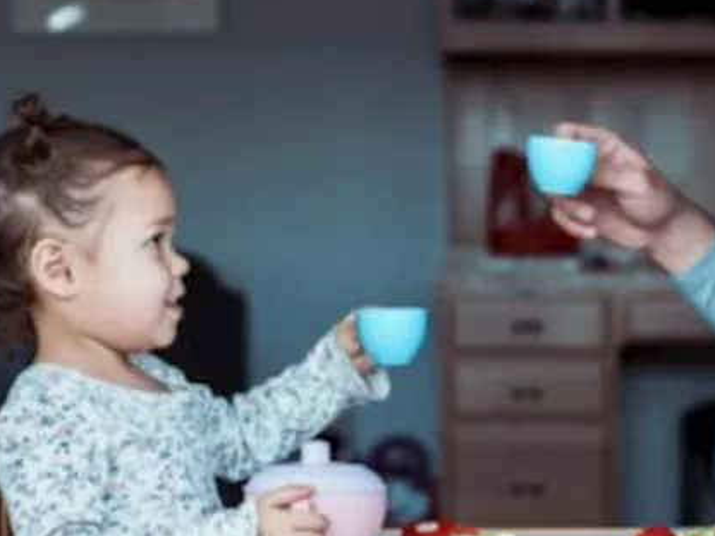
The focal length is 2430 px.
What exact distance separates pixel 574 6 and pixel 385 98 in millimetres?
610

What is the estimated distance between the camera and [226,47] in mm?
6378

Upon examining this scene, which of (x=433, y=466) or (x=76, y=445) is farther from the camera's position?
(x=433, y=466)

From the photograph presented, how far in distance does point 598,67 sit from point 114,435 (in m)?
4.31

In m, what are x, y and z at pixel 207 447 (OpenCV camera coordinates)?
(-0.13, 0.16, 2.19)

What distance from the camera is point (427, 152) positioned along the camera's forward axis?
635cm

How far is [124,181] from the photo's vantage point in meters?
2.12

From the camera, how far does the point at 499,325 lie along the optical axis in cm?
570

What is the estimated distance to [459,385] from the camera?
5719 mm

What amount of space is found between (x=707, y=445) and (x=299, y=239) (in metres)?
1.43

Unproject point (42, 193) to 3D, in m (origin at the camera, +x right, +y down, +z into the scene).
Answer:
(-0.27, -0.06, 2.12)

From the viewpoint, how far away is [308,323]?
638 cm

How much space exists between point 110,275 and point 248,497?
0.33 meters

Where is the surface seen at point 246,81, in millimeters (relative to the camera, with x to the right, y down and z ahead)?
(-284, -482, 6381)

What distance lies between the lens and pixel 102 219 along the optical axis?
2110mm

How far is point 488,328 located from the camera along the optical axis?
5705mm

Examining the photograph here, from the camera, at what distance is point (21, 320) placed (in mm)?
2189

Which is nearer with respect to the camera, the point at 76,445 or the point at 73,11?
the point at 76,445

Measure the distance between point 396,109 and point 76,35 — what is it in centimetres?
84

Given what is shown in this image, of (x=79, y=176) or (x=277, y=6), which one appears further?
(x=277, y=6)

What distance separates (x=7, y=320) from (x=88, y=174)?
0.55 feet
